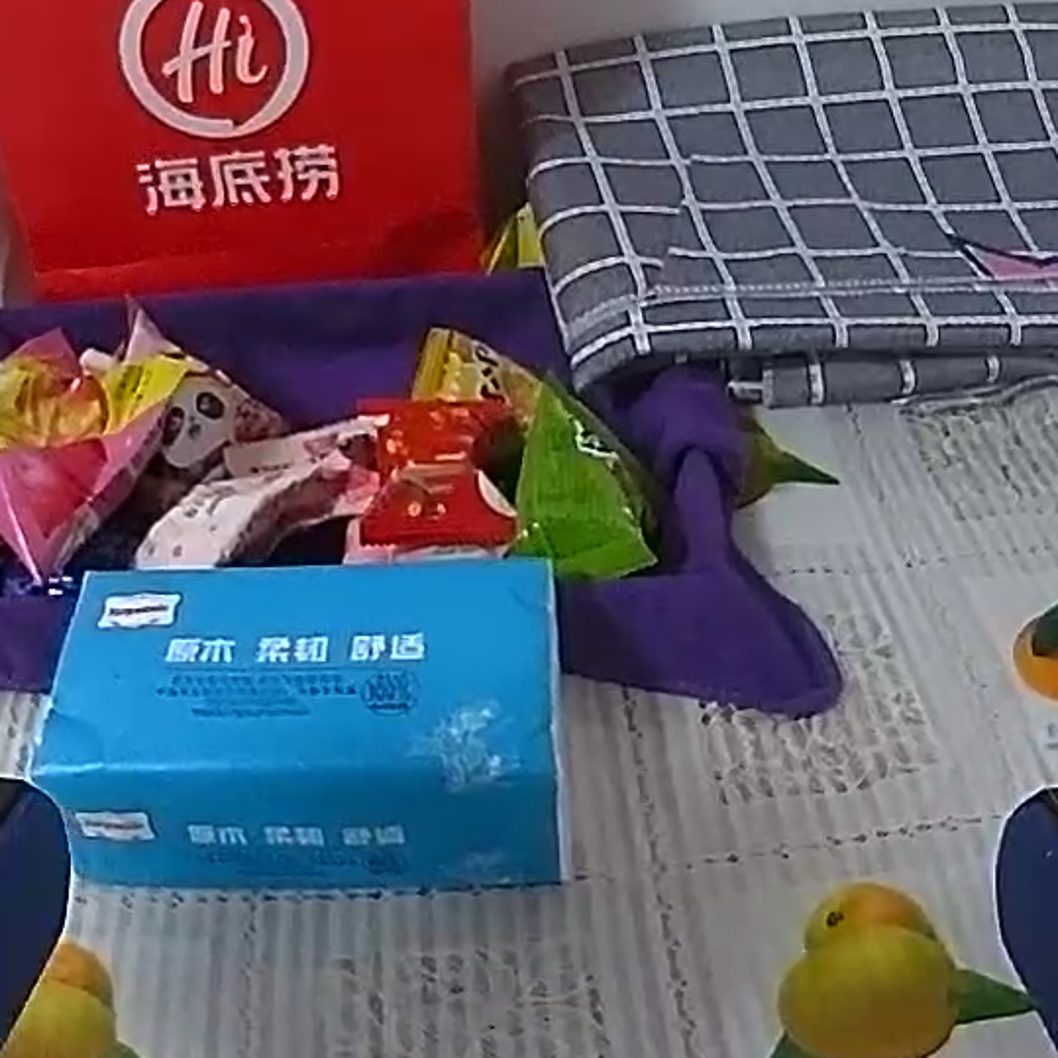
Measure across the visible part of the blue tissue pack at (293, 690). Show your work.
Physical span: about 9.9 cm
Endpoints: (288, 567), (301, 887)
Span in the image = sqrt((301 - 288)^2 + (887 - 567)^2) = 320 px
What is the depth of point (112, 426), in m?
0.44
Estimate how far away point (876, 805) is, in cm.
36.6
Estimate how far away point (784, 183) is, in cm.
57.0
